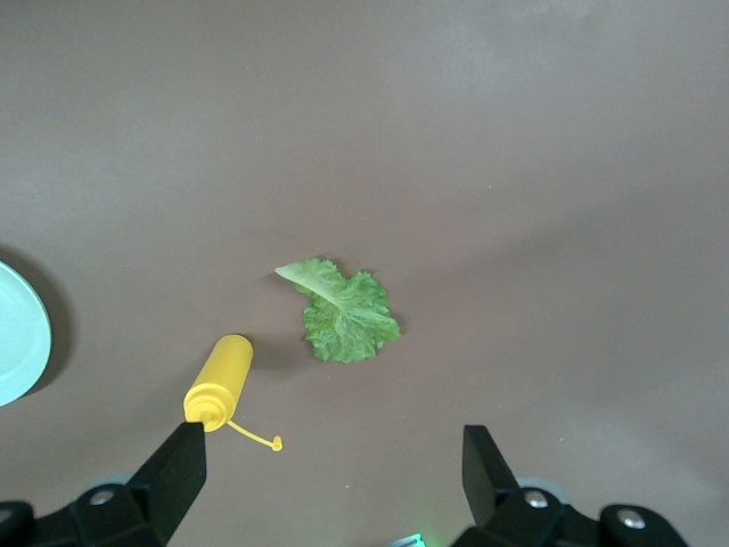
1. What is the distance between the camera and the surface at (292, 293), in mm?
Looks like 542 mm.
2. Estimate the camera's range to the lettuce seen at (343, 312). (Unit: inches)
The camera is 21.0 in from the lettuce seen at (343, 312).
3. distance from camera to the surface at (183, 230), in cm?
The camera is 50.9 cm from the surface at (183, 230).
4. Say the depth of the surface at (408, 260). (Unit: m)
0.549 m, roughly.
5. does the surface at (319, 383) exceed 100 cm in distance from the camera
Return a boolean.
False
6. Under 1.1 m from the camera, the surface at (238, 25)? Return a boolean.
True
